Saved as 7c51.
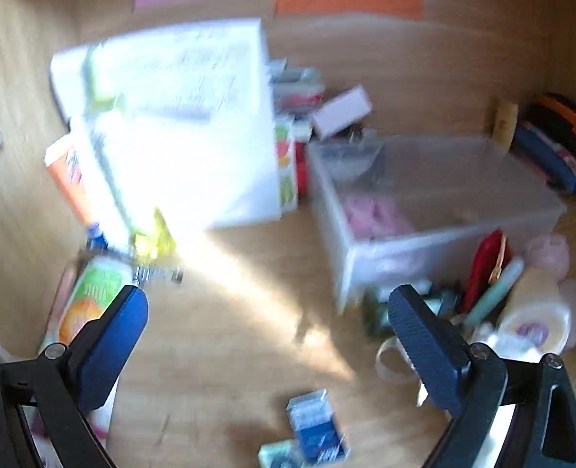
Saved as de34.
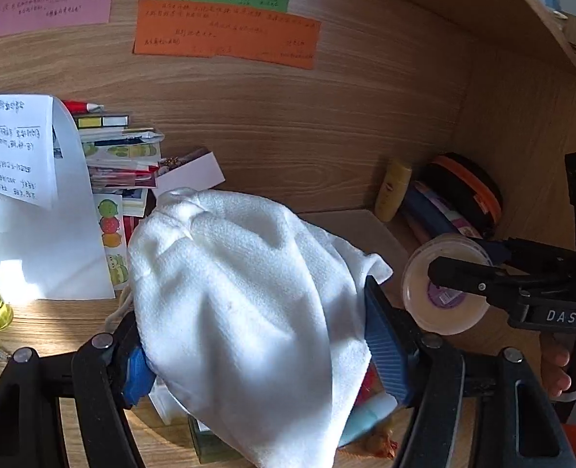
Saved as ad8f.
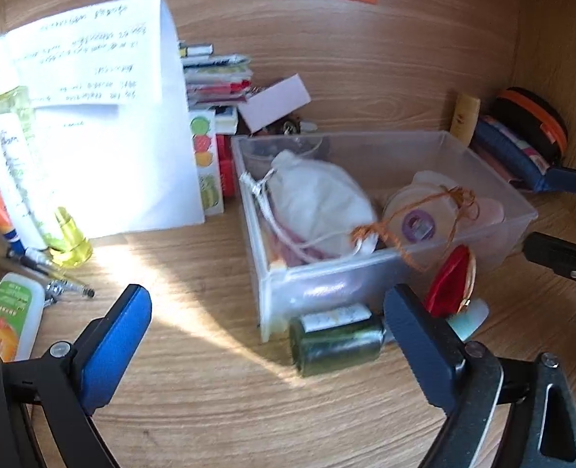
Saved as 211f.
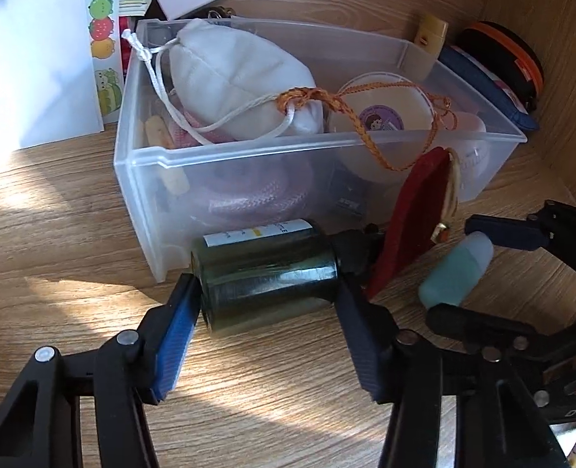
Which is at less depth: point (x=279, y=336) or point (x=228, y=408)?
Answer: point (x=228, y=408)
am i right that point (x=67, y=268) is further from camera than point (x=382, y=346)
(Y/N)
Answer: Y
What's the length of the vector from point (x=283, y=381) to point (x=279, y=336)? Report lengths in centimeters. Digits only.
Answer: 2.2
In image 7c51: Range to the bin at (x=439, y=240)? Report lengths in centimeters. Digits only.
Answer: 19.7
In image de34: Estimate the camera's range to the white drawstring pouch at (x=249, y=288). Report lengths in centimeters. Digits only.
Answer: 8.7
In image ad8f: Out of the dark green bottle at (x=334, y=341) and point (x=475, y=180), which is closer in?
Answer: dark green bottle at (x=334, y=341)
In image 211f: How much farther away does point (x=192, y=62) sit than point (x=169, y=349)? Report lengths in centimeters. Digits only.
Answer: 3.0
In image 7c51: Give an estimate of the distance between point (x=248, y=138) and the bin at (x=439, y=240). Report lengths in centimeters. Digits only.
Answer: 19.2
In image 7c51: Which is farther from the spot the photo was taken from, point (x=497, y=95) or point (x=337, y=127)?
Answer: point (x=497, y=95)
